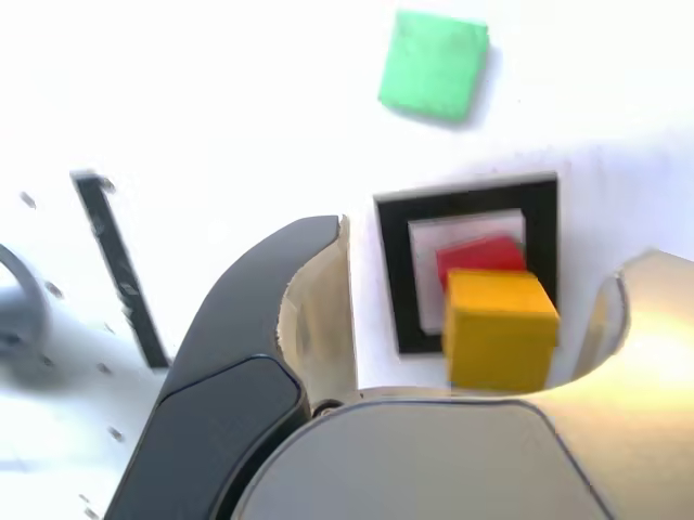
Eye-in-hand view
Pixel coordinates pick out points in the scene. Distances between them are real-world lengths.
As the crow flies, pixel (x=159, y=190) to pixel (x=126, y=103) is 5.3 centimetres.
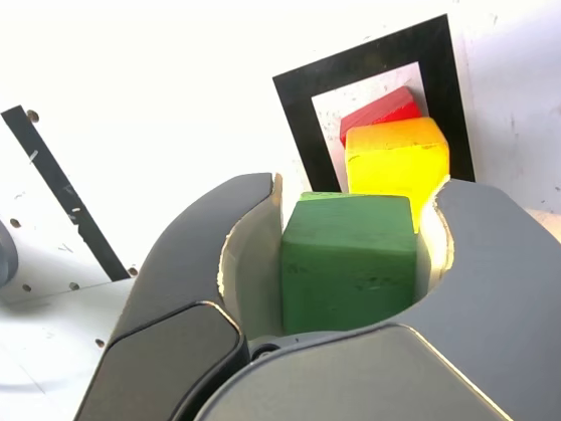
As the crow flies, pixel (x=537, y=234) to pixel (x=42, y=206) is 33.0 centimetres.
